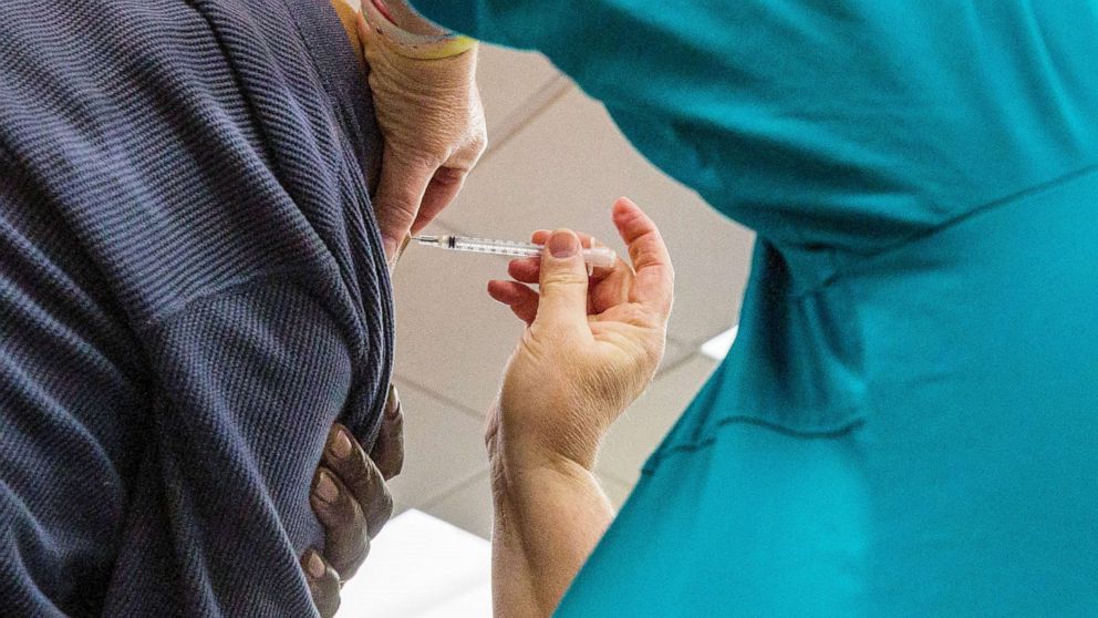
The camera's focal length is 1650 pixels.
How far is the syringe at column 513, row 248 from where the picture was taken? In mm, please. 877 millimetres
